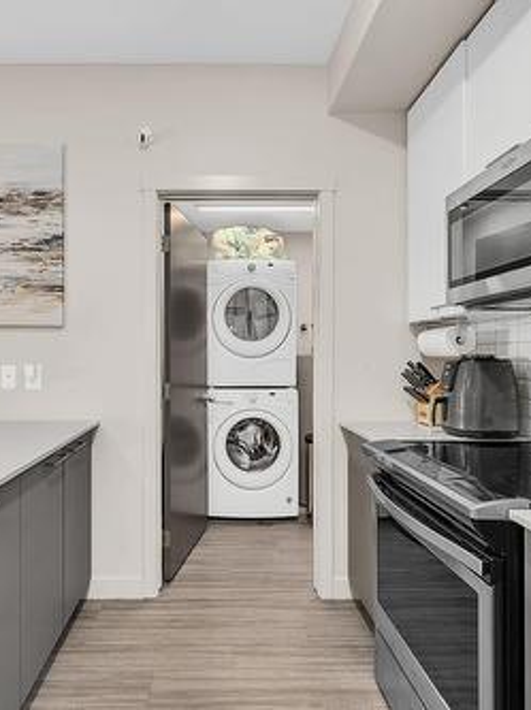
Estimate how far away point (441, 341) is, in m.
2.51
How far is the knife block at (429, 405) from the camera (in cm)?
267.6
